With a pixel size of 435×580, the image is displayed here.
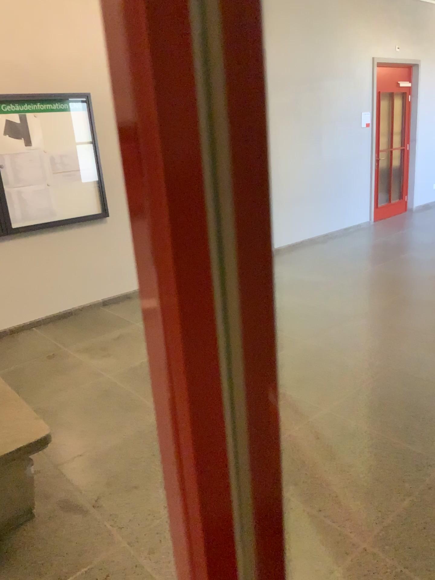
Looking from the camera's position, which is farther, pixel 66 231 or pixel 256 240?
pixel 66 231

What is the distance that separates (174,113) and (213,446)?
18 centimetres

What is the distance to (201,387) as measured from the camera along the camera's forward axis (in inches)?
10.2

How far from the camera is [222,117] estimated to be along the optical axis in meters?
0.23

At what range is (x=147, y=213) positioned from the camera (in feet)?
1.08

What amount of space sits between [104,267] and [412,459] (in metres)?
3.43

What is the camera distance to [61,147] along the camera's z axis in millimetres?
4344

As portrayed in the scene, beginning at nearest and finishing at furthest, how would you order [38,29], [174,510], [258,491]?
1. [258,491]
2. [174,510]
3. [38,29]

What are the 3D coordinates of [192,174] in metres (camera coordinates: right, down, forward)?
(-0.01, -0.05, 0.22)

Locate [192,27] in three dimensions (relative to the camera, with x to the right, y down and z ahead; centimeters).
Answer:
(-1, -12, 22)

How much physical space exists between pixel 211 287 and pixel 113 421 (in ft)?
9.10

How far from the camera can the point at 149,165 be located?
0.89 ft

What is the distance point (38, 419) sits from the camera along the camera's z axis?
2.15 m

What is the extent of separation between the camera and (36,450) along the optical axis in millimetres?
2002

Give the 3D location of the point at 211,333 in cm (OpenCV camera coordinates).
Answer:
(0, 3, 25)

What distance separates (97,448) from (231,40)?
8.64 feet

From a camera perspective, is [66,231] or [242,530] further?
[66,231]

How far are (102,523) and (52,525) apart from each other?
222 mm

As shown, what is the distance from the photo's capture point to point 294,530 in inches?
73.0

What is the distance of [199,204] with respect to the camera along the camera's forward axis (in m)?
0.22

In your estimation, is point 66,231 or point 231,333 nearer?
point 231,333

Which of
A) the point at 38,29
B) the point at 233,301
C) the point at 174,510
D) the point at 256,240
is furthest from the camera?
the point at 38,29

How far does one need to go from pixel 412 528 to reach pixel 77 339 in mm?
2943
